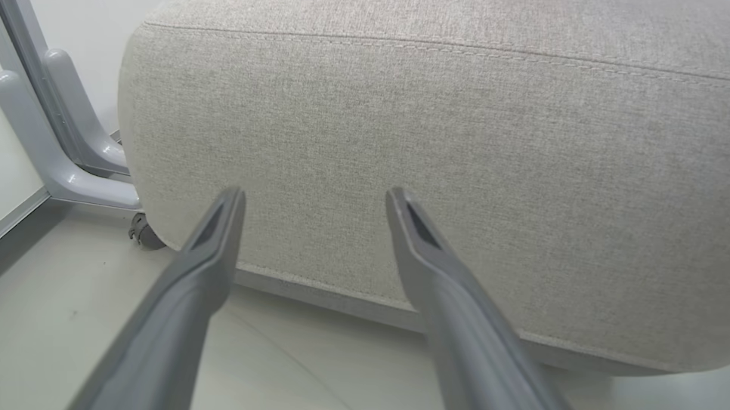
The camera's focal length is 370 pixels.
Is point 394,55 out past 5.2 inches from the camera? Reply YES or NO.
Answer: YES.
Depth estimate for point 39,52, please. (in inches) Reply in plain English.
Answer: The depth is 17 inches.
distance from camera to point 63,150? (in inches) Reply in plain English.
Answer: 19 inches.
